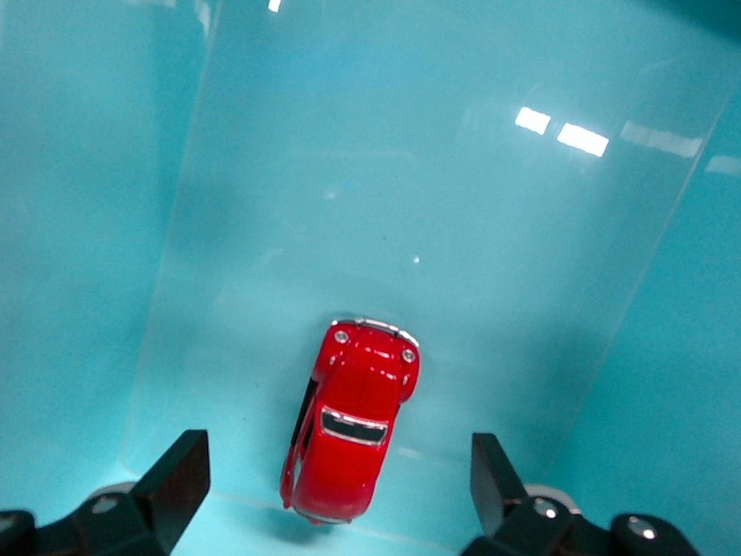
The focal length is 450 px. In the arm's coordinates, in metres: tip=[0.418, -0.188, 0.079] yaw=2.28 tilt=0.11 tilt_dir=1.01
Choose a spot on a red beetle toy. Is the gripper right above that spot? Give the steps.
Red beetle toy: pixel (351, 418)
Spot straight below the gripper: (345, 404)
Gap right in the picture ≈ 0.003 m
Gap up in the picture ≈ -0.006 m
Picture right, in the arm's axes = (cos(yaw), sin(yaw)) = (cos(2.28), sin(2.28)) = (-0.651, 0.759)
Picture up, in the arm's axes = (-sin(yaw), cos(yaw)) = (-0.759, -0.651)
Move = gap right · picture right + gap up · picture up = 0.003 · (-0.651, 0.759) + (-0.006) · (-0.759, -0.651) = (0.003, 0.006) m
Target = tip + move = (0.418, -0.188) + (0.003, 0.006) = (0.421, -0.182) m
Distance to move = √(0.003² + 0.006²) = 0.007 m
Lined up (within 0.02 m)? 0.007 < 0.02, so yes
